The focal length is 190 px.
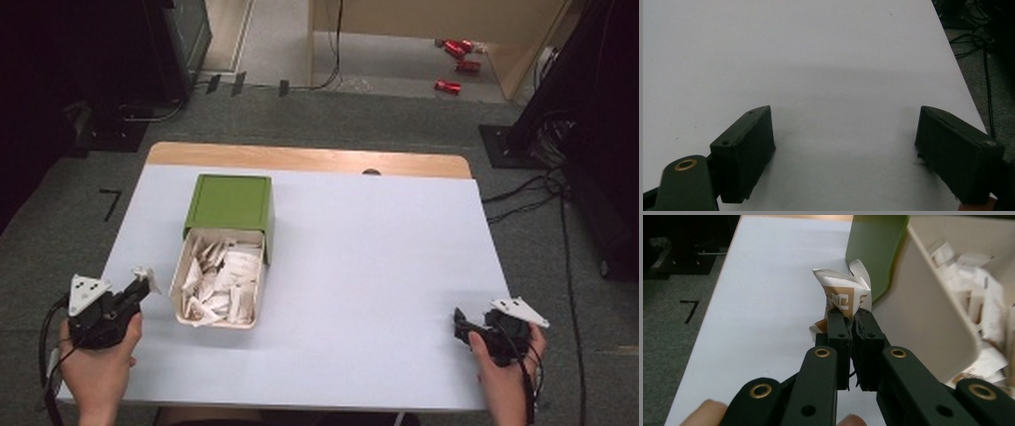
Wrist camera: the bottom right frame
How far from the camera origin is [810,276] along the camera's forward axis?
272mm

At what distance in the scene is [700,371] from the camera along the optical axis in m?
0.17

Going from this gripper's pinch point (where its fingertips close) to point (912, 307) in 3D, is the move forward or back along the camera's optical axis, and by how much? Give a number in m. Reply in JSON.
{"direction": "forward", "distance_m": 0.025}

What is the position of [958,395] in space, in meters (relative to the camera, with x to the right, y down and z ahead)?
(0.041, 0.024, 0.060)

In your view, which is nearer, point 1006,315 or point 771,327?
point 1006,315

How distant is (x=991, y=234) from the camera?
0.18 meters

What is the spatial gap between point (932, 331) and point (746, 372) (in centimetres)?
15.7

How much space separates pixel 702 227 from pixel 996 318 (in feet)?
4.82

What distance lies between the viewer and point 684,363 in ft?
2.64

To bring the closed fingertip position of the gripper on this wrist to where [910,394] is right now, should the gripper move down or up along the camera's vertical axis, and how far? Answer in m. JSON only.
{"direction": "down", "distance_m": 0.020}

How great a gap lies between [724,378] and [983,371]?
216mm

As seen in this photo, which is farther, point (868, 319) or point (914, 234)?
point (914, 234)

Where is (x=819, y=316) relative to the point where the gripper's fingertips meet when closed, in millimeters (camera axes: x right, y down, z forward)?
(-21, -7, 116)

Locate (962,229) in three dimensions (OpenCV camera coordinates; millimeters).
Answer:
(121, -82, 170)

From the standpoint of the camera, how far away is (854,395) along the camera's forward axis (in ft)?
0.57

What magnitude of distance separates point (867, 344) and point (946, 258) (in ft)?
0.38

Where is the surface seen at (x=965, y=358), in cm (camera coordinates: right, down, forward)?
(6.5, 1.8, 9.0)

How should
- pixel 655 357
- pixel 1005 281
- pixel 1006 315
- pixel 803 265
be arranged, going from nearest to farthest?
pixel 1006 315 → pixel 1005 281 → pixel 803 265 → pixel 655 357

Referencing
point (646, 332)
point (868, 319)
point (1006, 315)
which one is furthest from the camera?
point (646, 332)

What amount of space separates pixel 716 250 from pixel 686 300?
44.4 cm

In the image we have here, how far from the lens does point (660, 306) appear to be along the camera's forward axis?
3.218ft

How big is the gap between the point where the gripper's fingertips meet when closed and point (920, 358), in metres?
0.06

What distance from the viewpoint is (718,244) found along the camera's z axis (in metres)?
1.30

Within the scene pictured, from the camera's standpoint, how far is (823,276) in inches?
4.24

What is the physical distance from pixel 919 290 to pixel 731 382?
170 millimetres

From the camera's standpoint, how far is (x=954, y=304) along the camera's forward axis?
9.6 centimetres

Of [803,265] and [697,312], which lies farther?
[697,312]
